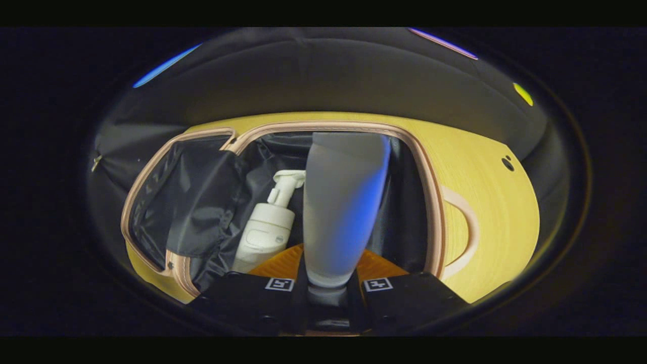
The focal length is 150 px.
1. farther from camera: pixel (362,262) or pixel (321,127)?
Pixel (321,127)
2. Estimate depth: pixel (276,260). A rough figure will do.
~102 mm
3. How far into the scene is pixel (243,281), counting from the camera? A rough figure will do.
~61 mm
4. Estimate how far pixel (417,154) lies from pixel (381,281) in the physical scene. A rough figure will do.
~156 mm
